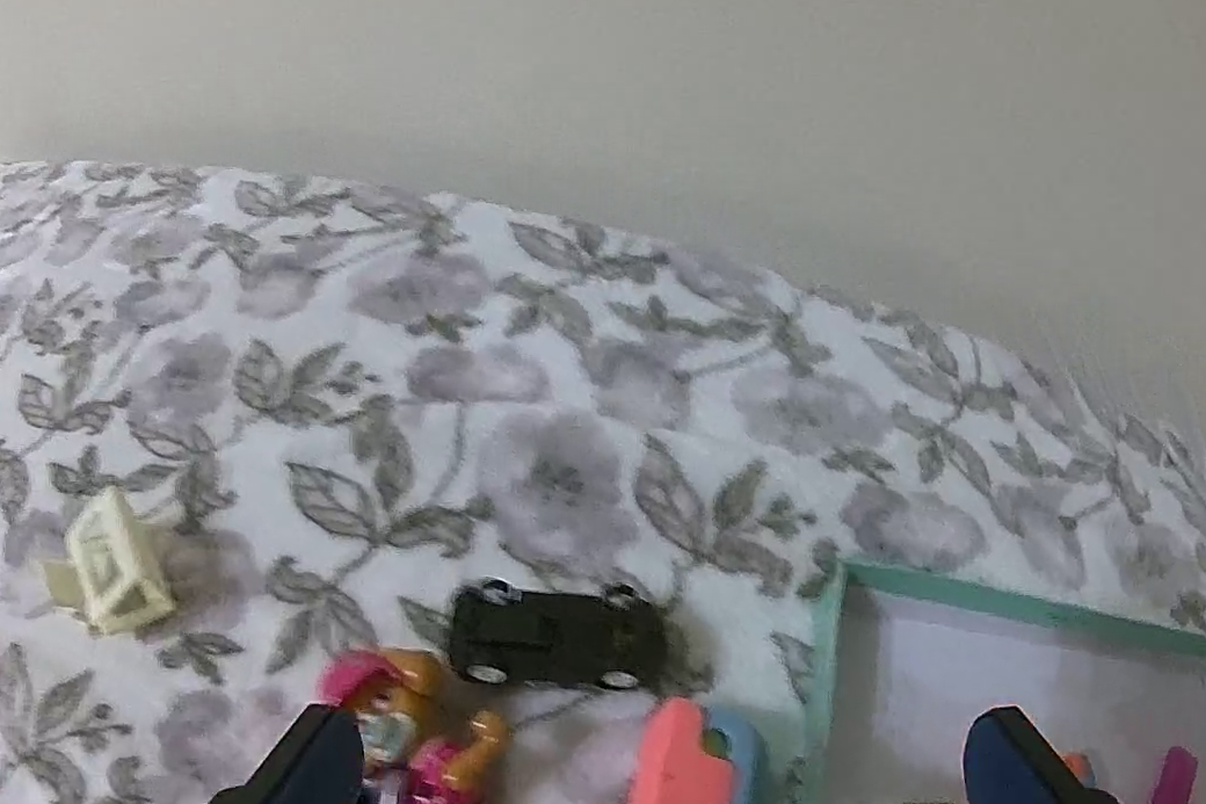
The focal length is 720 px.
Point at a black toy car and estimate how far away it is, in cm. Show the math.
Position in the image: (559, 637)
Endpoints: (443, 632), (671, 639)
Span in the image = √((671 − 443)² + (639 − 632)²) = 228 px
Actual span ≈ 7.7 cm
Distance = focal length × actual span ÷ span in the image = 720 × 7.7 ÷ 228 = 24.3 cm
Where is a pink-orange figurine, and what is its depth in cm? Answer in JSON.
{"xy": [426, 774], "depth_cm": 19.8}
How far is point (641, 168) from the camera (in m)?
0.38
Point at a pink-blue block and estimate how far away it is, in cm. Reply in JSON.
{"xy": [692, 803], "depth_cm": 21.1}
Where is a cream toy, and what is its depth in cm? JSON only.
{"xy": [113, 565], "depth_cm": 21.3}
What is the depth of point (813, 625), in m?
0.27
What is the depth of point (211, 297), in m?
0.33
